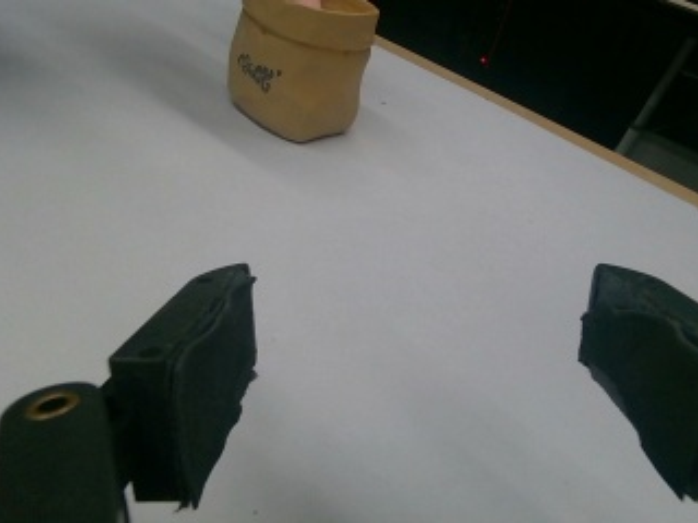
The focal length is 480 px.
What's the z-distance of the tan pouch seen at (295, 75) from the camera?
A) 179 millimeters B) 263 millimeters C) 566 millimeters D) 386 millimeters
B
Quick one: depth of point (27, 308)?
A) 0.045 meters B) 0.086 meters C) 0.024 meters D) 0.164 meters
D
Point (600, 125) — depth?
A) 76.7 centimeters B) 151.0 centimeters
B
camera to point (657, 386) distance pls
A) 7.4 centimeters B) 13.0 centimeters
A
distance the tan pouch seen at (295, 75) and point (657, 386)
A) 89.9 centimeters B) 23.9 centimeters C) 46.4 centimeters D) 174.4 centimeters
B
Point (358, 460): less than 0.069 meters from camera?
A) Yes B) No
B
